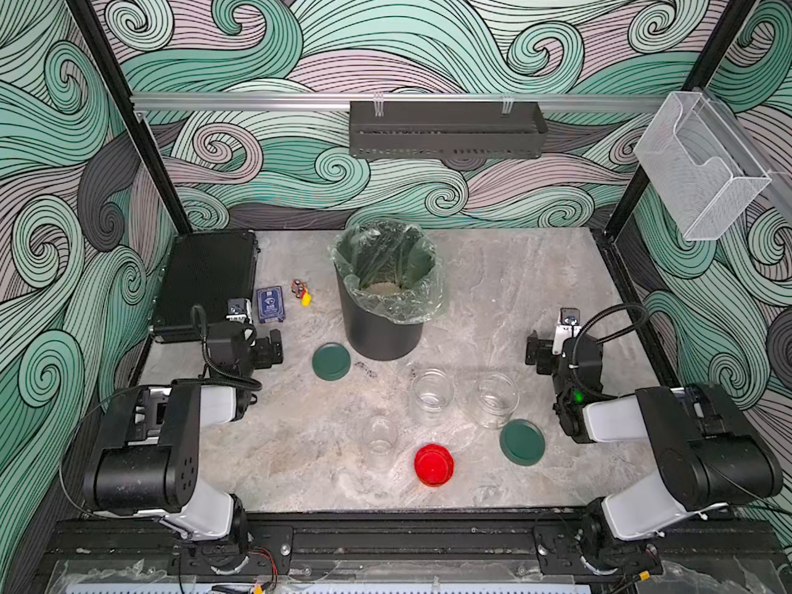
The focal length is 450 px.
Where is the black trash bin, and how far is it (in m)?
(371, 334), 0.960 m
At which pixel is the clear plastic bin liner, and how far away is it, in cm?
(392, 271), 100.9 cm
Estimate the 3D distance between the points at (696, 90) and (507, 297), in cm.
57.9
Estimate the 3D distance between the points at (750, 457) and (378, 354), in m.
0.657
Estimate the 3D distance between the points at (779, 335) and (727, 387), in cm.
16.2
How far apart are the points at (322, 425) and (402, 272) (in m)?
0.362
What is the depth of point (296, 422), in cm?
90.2
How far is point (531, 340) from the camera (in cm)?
88.0
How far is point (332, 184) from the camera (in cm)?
116.6
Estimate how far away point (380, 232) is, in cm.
91.4
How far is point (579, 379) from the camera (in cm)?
72.0
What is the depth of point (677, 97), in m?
0.874
